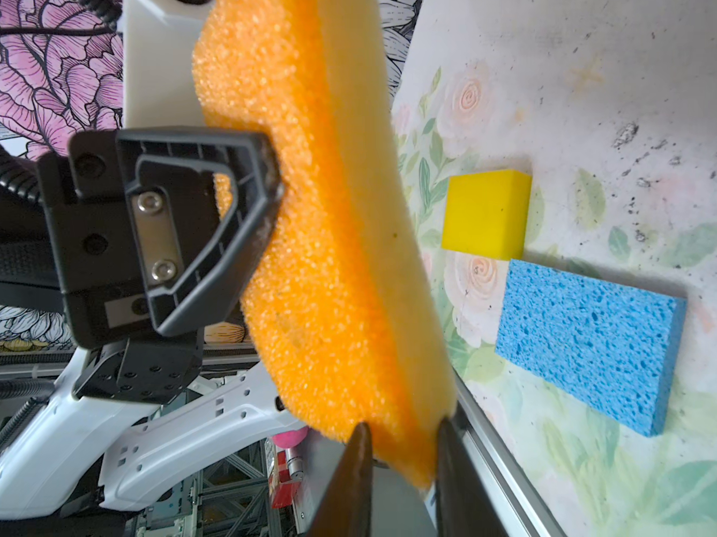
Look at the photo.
is the blue sponge @ (593,334) more than 0.1 m across
[A] No [B] Yes
=> [A] No
So if the blue sponge @ (593,334) were to go to where the yellow sponge @ (486,201) is, what's that move in the camera's left/right, up/down and forward/back?
[A] left 0.052 m, down 0.088 m, forward 0.080 m [B] right 0.052 m, down 0.088 m, forward 0.080 m [C] left 0.052 m, up 0.088 m, forward 0.080 m [D] right 0.052 m, up 0.088 m, forward 0.080 m
=> [C] left 0.052 m, up 0.088 m, forward 0.080 m
